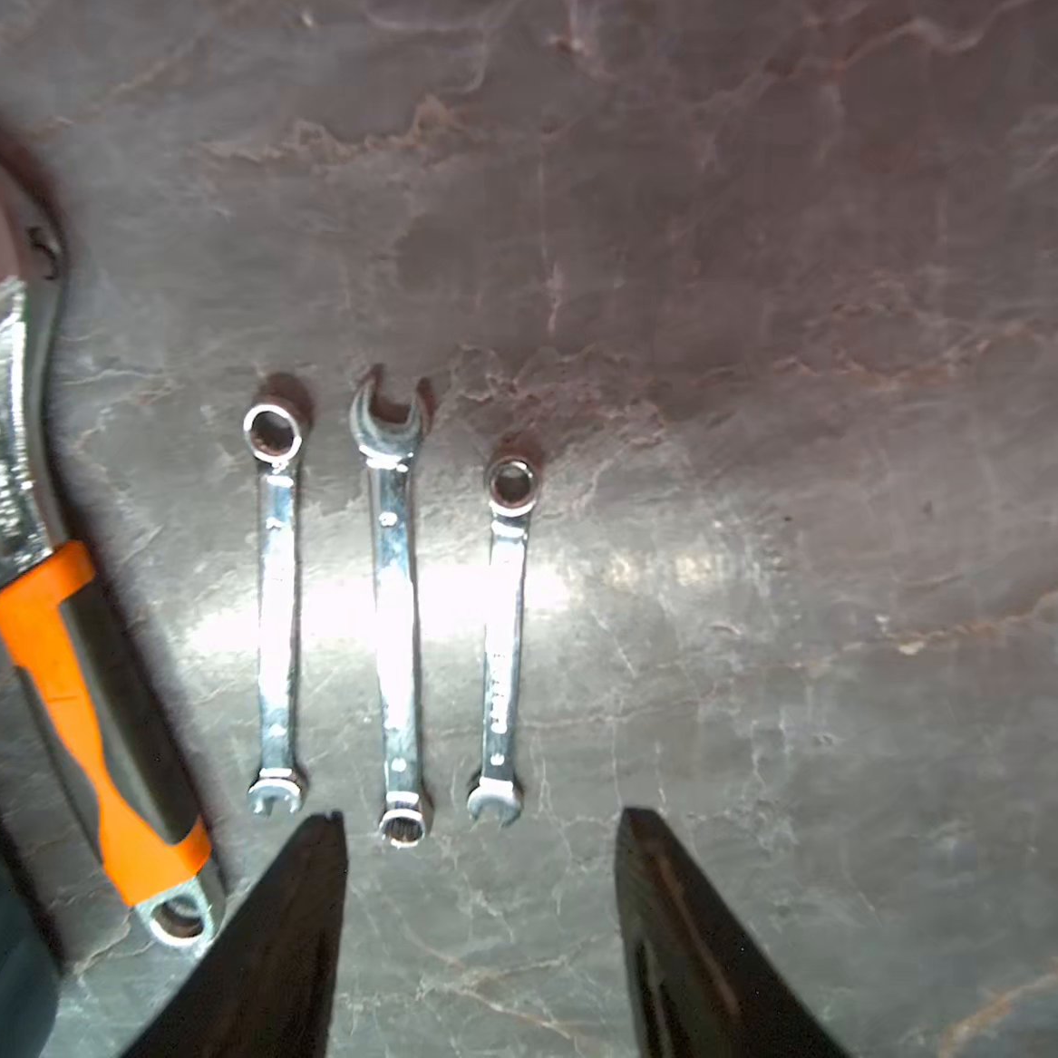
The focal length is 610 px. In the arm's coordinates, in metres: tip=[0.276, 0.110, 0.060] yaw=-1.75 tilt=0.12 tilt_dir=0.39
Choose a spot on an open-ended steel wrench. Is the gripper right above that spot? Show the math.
Open-ended steel wrench: at (268, 425)
Spot straight below the gripper: (492, 636)
Offset right in the picture ≈ -0.050 m
Offset up in the picture ≈ 0.049 m
Picture right, in the arm's axes = (cos(yaw), sin(yaw)) = (cos(-1.75), sin(-1.75)) = (-0.178, -0.984)
Picture up, in the arm's axes = (-sin(yaw), cos(yaw)) = (0.984, -0.178)
Move = offset right * picture right + offset up * picture up = -0.050 * (-0.178, -0.984) + 0.049 * (0.984, -0.178) = (0.057, 0.040) m
Goal = tip + move = (0.276, 0.110) + (0.057, 0.040) = (0.333, 0.150) m
Length of the move = sqrt(0.057^2 + 0.040^2) = 0.070 m
Lined up (within 0.02 m)? 0.070 >= 0.02, so no
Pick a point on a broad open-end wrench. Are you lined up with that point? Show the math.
Broad open-end wrench: at (389, 443)
Spot straight below the gripper: (492, 636)
Offset right in the picture ≈ -0.022 m
Offset up in the picture ≈ 0.046 m
Picture right, in the arm's axes = (cos(yaw), sin(yaw)) = (cos(-1.75), sin(-1.75)) = (-0.178, -0.984)
Picture up, in the arm's axes = (-sin(yaw), cos(yaw)) = (0.984, -0.178)
Move = offset right * picture right + offset up * picture up = -0.022 * (-0.178, -0.984) + 0.046 * (0.984, -0.178) = (0.049, 0.013) m
Goal = tip + move = (0.276, 0.110) + (0.049, 0.013) = (0.325, 0.123) m
Length of the move = sqrt(0.049^2 + 0.013^2) = 0.051 m
Lined up (within 0.02 m)? 0.051 >= 0.02, so no
